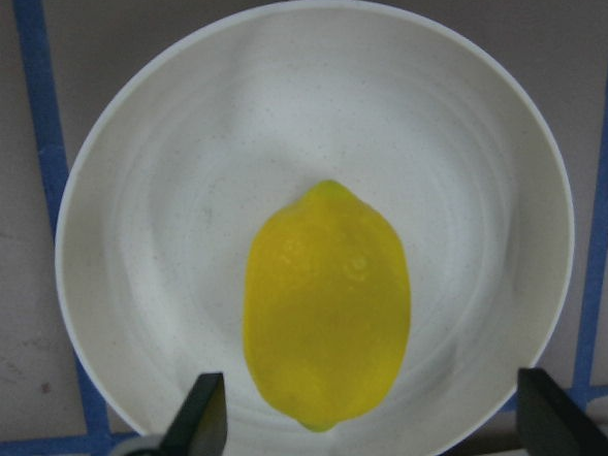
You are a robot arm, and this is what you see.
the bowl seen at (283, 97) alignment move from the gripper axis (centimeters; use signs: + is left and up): +3.1, +9.7
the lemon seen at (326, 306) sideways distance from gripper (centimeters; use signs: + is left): +1.4
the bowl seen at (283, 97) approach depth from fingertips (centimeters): 3.6
